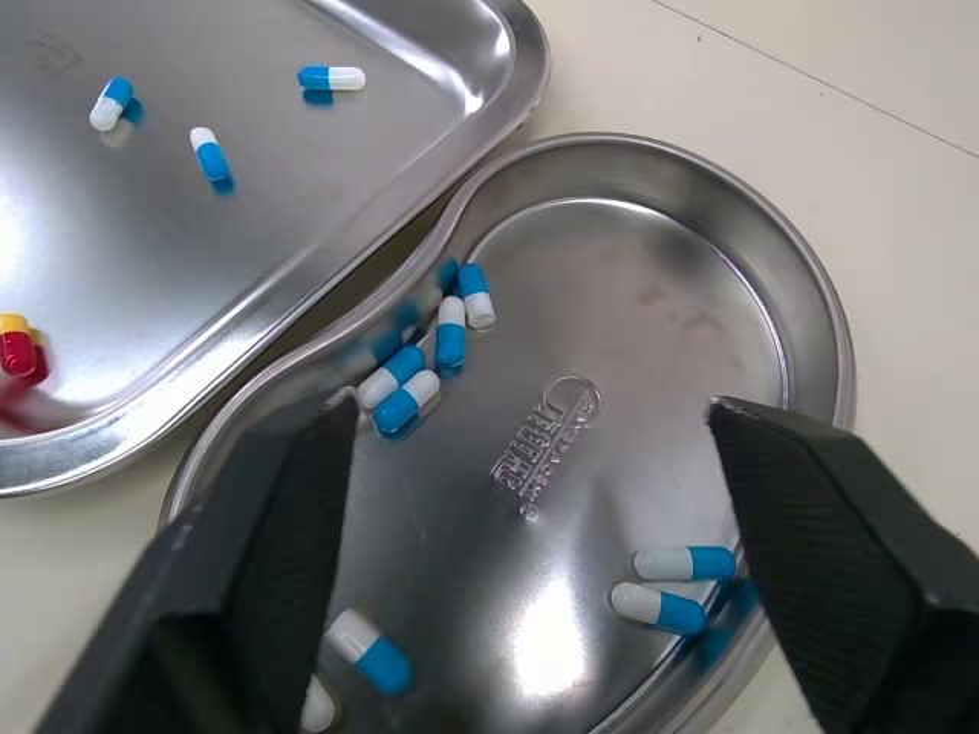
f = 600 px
1. Imagine showing someone this image flipped left-to-right; which object would they see farther left, the blue-white capsule at (352,635) or the red-yellow capsule at (19,358)?
the blue-white capsule
2. If the red-yellow capsule at (19,358) tows the blue-white capsule at (352,635) behind it, which way is the pair heading in the image, right or left?
left
